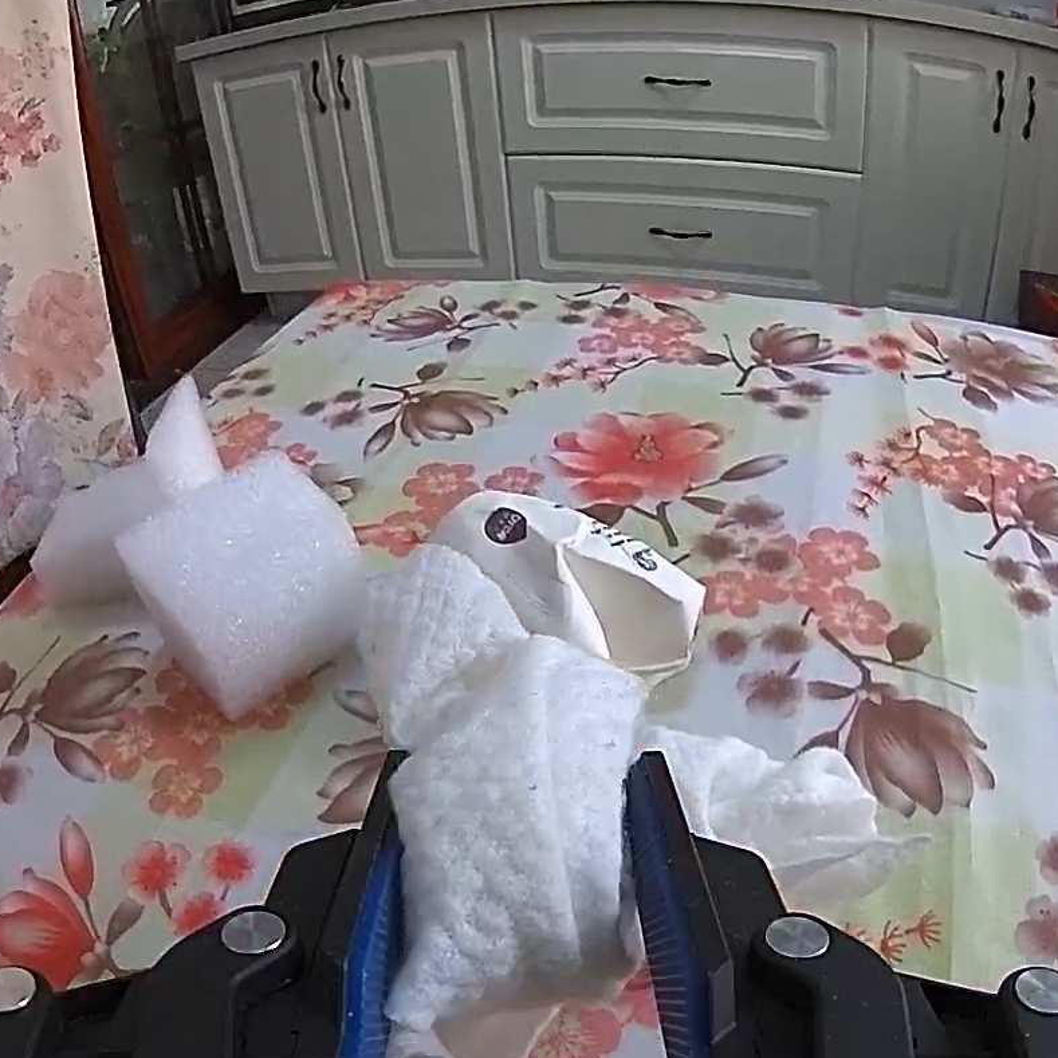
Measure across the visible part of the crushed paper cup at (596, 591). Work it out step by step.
True span ≈ 8.3 cm
Endpoints: (447, 518), (694, 639)
Span in the image = √((694 − 447)² + (639 − 518)²) = 275 px
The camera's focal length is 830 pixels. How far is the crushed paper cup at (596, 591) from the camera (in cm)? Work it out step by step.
Depth = focal length × true span ÷ span in the image = 830 × 8.3 ÷ 275 = 25.1 cm
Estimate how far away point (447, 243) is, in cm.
176.2
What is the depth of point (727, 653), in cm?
26.6
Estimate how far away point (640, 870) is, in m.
0.093
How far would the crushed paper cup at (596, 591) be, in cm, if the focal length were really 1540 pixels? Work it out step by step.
Depth = focal length × true span ÷ span in the image = 1540 × 8.3 ÷ 275 = 46.5 cm
